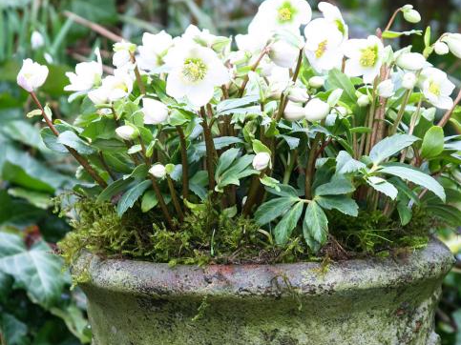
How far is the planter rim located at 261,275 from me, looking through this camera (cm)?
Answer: Roughly 109.1cm.
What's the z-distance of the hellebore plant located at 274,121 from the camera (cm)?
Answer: Roughly 110.9cm.
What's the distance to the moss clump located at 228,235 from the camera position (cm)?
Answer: Roughly 113.6cm.
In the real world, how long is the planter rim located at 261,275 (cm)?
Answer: Roughly 36.2cm.
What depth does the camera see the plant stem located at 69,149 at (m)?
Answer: Roughly 1.181m.
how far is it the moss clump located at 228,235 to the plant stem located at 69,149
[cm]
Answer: Roughly 19.7cm.
